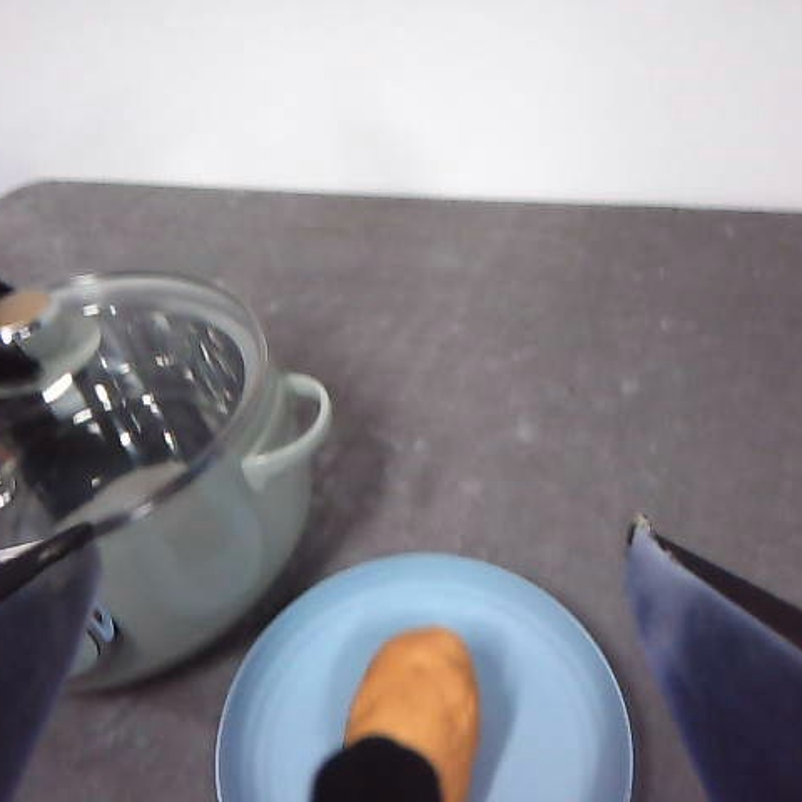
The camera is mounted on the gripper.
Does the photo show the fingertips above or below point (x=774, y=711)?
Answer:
above
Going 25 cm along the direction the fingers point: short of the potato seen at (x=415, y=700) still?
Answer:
no
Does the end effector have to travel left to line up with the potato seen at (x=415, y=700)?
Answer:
no
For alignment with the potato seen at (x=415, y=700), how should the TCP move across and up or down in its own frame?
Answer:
right: 2.3 cm and down: 17.9 cm
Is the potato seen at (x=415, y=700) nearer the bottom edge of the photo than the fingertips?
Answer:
yes
